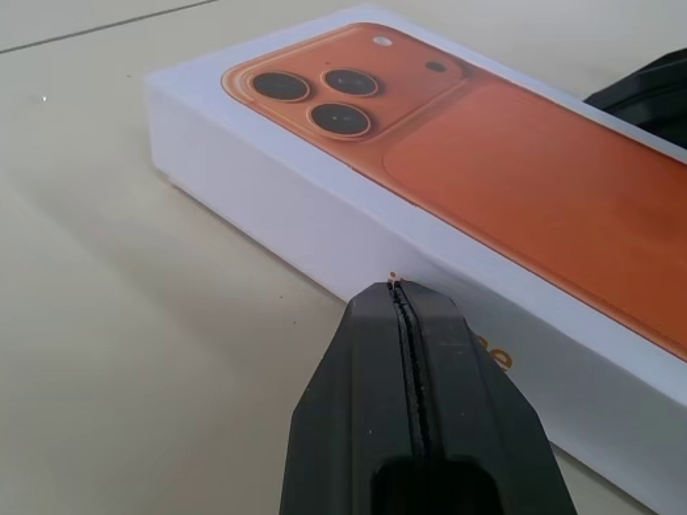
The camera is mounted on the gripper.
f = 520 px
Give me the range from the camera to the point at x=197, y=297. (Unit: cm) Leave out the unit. 11.6
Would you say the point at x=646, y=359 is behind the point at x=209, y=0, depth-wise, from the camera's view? nope
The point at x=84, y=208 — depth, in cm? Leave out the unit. 12.9
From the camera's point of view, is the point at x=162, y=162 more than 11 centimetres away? yep
